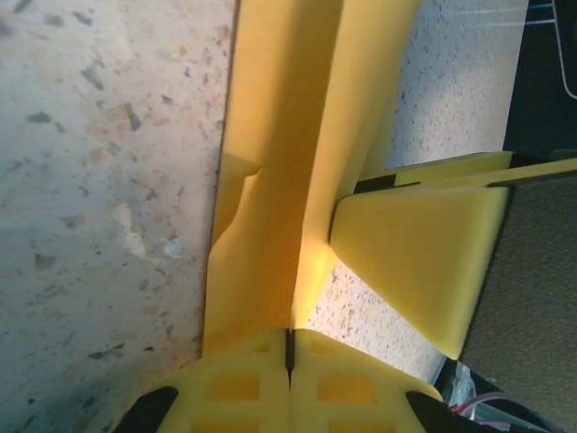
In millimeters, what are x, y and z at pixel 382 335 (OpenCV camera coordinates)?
(53, 68, 206)

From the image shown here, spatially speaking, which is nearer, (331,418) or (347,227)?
(331,418)

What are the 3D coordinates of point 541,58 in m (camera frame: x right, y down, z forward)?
(0.319, -0.199, 0.454)

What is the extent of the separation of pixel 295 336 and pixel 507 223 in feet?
0.164

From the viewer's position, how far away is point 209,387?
67 mm

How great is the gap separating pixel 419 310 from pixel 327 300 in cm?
6.6

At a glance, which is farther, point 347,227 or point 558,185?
point 347,227

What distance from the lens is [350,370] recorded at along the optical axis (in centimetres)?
6.9

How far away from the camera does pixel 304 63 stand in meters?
0.084

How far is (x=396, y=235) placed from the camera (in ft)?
0.264

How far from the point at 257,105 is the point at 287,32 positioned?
0.018 meters

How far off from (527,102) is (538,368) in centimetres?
52.1

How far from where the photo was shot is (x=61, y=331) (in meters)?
0.060

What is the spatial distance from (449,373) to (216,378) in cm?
42.9

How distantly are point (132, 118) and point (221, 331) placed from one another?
2.15 inches

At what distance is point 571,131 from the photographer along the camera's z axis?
1.560 ft

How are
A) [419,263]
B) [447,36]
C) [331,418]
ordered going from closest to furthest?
[331,418], [419,263], [447,36]

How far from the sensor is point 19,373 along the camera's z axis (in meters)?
0.056

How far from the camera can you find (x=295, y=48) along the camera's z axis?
0.274 feet

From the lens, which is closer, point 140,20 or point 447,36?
point 140,20

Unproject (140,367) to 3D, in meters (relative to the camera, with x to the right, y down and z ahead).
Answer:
(-0.031, 0.031, 0.075)

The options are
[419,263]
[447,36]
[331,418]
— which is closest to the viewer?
[331,418]

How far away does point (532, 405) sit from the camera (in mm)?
72
